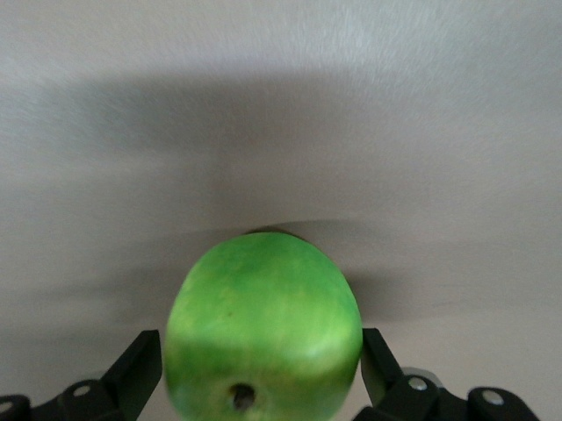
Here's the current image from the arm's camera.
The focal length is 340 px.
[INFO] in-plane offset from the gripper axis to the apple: 0.4 cm to the right, 2.6 cm up
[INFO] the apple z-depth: 11.1 cm
